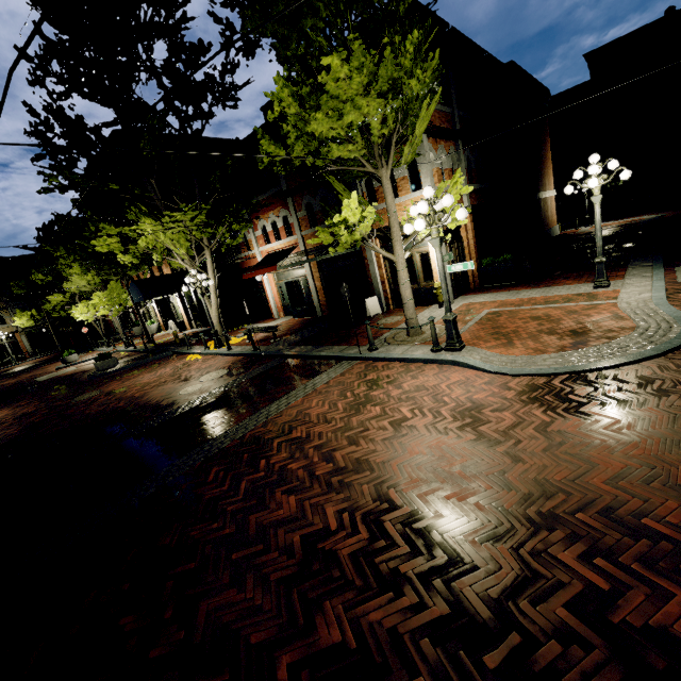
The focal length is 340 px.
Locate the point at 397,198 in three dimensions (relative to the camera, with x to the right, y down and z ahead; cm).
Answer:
(212, -530, 1270)

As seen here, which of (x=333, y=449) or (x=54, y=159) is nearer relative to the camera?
(x=333, y=449)

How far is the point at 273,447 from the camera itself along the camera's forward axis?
19.6ft

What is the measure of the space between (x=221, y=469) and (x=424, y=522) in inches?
139

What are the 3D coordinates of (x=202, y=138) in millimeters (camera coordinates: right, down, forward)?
(-10699, -15656, 26438)

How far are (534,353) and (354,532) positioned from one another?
5431mm

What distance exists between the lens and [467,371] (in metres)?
7.06

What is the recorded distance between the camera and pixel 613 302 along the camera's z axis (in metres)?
8.65

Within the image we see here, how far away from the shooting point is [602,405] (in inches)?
193

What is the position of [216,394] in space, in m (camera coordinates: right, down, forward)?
(-3.53, 1.53, 9.70)

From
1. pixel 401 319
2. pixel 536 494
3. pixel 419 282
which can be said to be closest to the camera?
pixel 536 494

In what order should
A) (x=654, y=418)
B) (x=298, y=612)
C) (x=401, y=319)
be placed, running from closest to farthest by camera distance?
(x=298, y=612) < (x=654, y=418) < (x=401, y=319)

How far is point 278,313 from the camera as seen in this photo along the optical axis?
20812mm

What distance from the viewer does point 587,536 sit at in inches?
122

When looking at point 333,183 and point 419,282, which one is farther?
point 419,282

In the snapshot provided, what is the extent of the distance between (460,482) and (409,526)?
2.88 feet

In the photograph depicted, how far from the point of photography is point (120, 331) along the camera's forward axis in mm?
27312

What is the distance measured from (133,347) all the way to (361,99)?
23.5 metres

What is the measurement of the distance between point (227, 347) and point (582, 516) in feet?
44.5

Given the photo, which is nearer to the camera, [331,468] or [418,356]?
[331,468]

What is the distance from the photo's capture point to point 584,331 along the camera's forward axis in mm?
7547

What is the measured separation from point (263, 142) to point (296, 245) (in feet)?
33.8

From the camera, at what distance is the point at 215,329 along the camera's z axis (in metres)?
16.6
